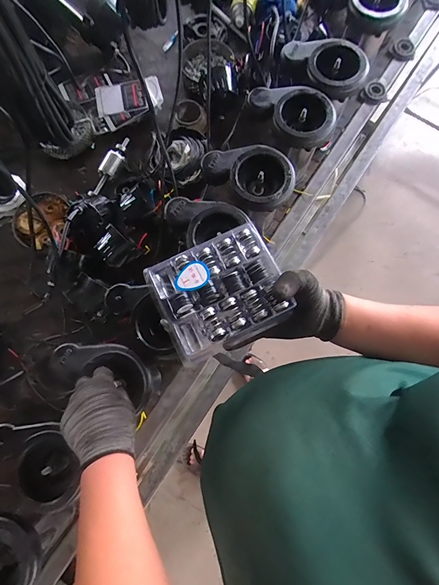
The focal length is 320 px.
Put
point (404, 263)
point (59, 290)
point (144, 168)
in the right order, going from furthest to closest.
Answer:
point (404, 263), point (144, 168), point (59, 290)

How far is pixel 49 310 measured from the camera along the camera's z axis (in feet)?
2.162

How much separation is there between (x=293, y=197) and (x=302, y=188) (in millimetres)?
32

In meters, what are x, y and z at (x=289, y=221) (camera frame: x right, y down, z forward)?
(0.167, -0.168, 0.757)

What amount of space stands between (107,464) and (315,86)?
746 mm

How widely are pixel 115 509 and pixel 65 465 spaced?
238 mm

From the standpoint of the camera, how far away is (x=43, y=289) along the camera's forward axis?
70.2 centimetres

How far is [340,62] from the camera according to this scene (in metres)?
0.621

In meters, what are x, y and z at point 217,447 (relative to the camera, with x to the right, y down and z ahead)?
(-0.003, 0.196, 0.402)

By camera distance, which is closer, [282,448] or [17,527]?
[282,448]

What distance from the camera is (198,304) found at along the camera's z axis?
0.408 metres

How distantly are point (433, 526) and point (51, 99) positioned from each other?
50.9 centimetres

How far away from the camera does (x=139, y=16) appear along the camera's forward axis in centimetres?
40.2

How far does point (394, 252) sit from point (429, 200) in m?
0.413

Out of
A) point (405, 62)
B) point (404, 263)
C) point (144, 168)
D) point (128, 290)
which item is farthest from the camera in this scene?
point (404, 263)

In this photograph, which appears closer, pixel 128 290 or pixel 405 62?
pixel 128 290

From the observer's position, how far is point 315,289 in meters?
0.412

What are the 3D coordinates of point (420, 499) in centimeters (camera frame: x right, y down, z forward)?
(12.8, 13.2, 20.3)

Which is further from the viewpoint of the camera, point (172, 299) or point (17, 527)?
point (17, 527)

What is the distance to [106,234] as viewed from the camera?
65.4cm

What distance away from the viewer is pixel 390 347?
428 millimetres

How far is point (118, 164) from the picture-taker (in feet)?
2.427

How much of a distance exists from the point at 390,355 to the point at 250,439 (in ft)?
0.759
